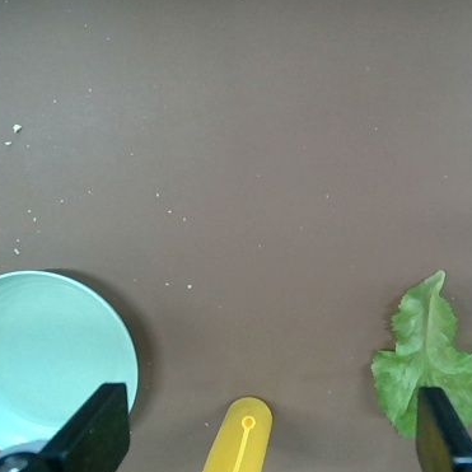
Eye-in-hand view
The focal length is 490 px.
1. In gripper-forward terms, how far away is the green lettuce leaf from the tips?
a. 0.113m
b. 0.303m
c. 0.185m
b.
2. How far off is the mint-green plate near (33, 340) from the hand's fingertips?
a. 0.208m
b. 0.434m
b.
3. Is the green lettuce leaf to the gripper's left or to its right?
a. left
b. right
b.
